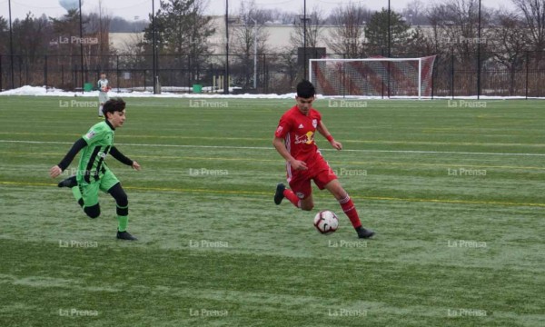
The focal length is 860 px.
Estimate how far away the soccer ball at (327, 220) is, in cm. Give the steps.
Opposite edges: (313, 222), (338, 222)
Physical span: about 28.4 cm
Apparent span = 338 - 313 = 25 px
Distance = focal length * physical span / apparent span = 860 * 28.4 / 25 = 977.0 cm
